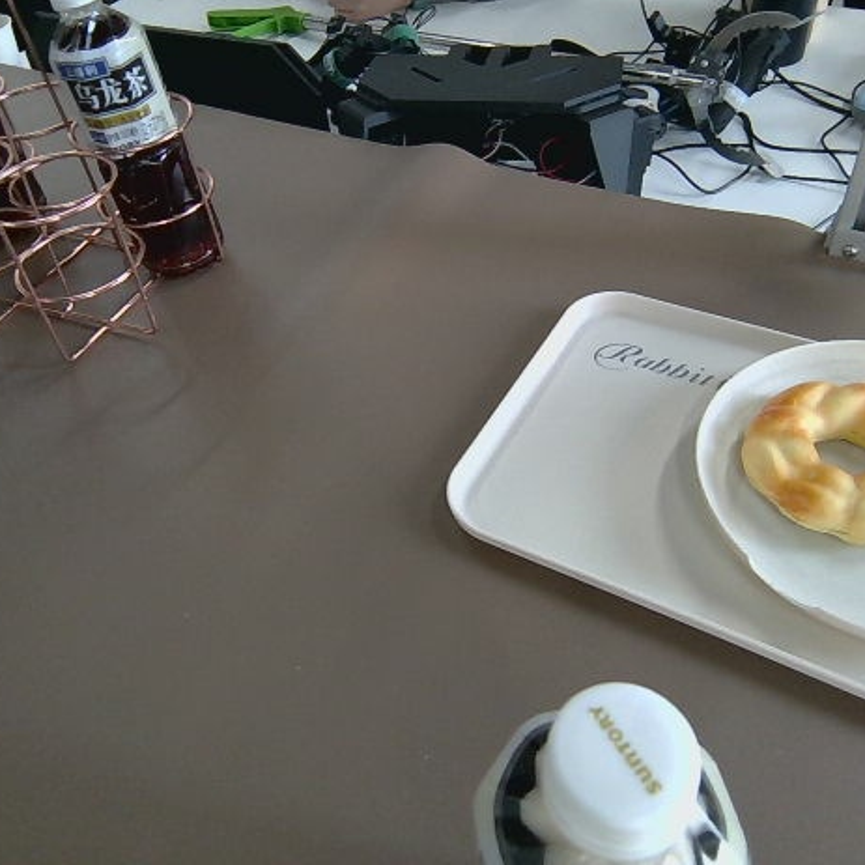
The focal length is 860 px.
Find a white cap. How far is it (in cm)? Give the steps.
Position in the image: (621, 757)
Edge pixels: (538, 765), (700, 778)
Size in pixels = sqrt((700 - 538)^2 + (778 - 765)^2) = 163 px
Real size: about 3.2 cm
Depth = focal length * real size / size in pixels = 860 * 3.2 / 163 = 16.9 cm
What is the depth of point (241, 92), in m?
0.890
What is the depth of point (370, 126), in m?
0.785
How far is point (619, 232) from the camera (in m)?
0.651
